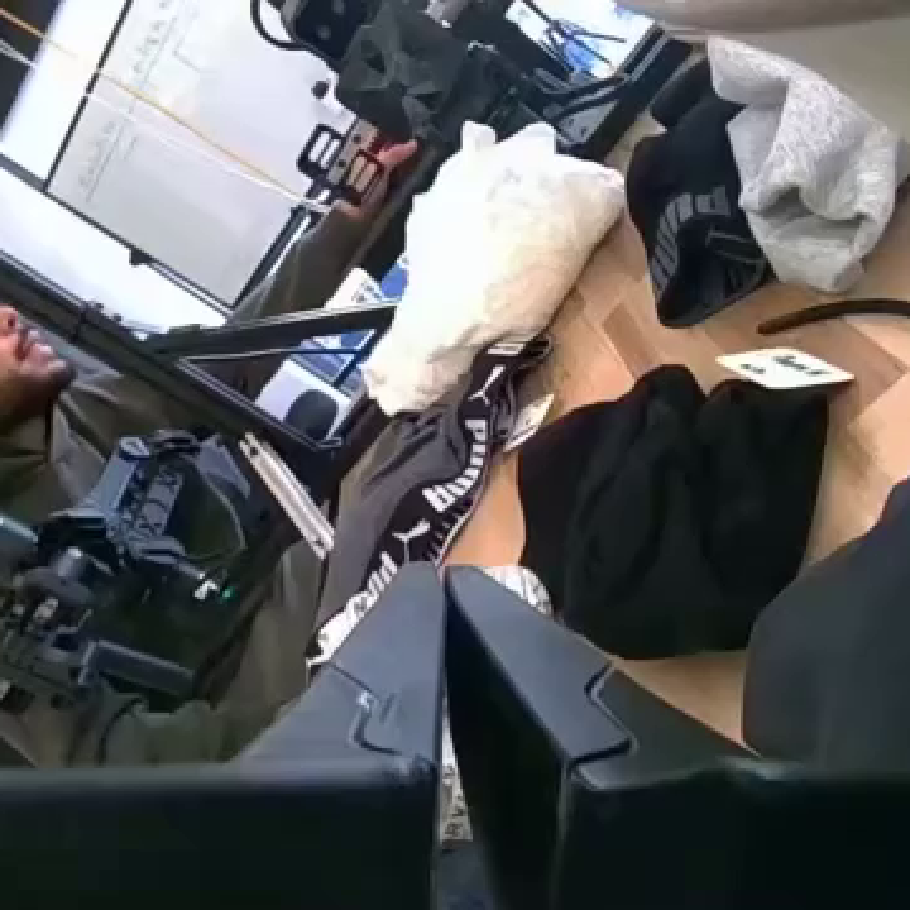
Query: If a spotlight crossed the photo starting at the left edge, would it light the black garment near (668, 476) after or before lighting the centre?
a. after
b. before
Result: a. after
Query: If the black garment near (668, 476) gets towed away from the middle of the image, which side goes first, left or right?
a. right
b. left
Result: a. right
